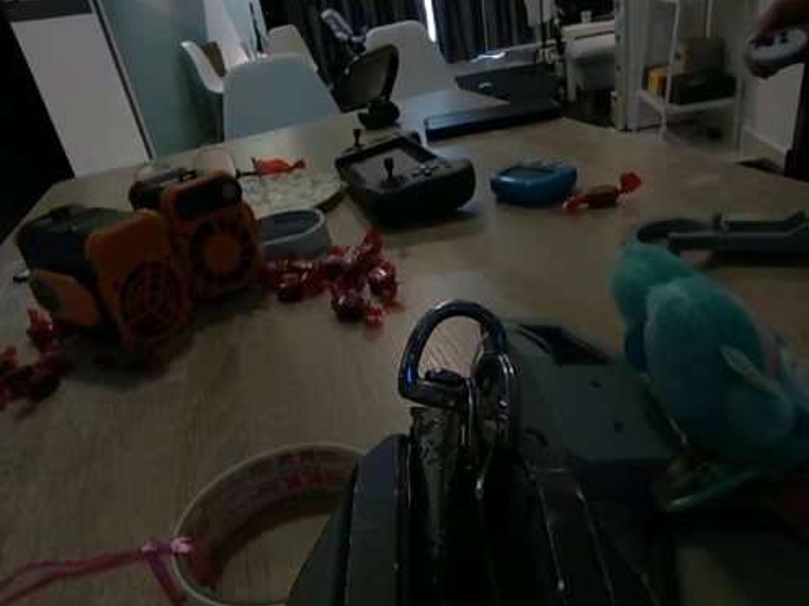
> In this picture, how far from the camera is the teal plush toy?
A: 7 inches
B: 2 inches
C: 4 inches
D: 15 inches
A
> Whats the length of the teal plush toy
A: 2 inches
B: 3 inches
B
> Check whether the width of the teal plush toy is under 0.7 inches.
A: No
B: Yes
A
